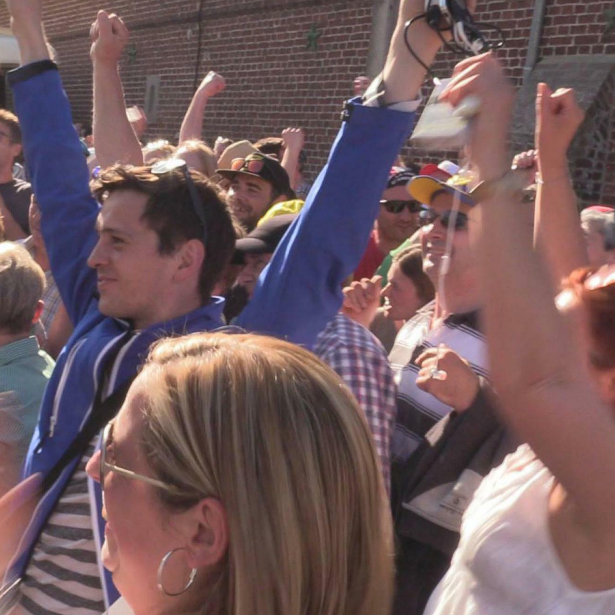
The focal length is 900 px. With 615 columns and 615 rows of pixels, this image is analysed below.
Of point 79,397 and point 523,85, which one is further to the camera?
point 523,85

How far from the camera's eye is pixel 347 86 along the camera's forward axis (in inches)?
345

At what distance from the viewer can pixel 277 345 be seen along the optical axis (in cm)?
130

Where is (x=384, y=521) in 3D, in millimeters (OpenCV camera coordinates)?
(109, 302, 1265)

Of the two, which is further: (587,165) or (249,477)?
(587,165)

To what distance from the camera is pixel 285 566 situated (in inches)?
44.3

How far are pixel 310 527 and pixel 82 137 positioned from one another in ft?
35.4

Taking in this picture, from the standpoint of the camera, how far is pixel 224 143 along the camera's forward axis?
7325 millimetres

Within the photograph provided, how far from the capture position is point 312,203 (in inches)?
76.6

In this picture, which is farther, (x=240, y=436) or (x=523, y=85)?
(x=523, y=85)

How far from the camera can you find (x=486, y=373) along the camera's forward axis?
2.24 metres

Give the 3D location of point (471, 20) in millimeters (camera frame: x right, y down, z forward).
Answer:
(303, -532, 1664)

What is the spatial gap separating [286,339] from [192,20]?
1051cm

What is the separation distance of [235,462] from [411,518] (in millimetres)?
1103

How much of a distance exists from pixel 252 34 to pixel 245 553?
32.7ft

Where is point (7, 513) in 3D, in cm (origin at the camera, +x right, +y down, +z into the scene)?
(-55, 38, 164)

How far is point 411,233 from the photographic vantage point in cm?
461

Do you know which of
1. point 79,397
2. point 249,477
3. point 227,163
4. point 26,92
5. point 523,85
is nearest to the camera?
point 249,477

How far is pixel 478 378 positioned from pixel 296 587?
111 cm

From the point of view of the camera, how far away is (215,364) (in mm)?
1213

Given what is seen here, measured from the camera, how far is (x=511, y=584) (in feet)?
4.68

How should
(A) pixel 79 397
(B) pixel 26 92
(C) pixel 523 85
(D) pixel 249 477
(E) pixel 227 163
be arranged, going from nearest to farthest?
(D) pixel 249 477
(A) pixel 79 397
(B) pixel 26 92
(E) pixel 227 163
(C) pixel 523 85

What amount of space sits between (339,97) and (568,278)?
7.52 m
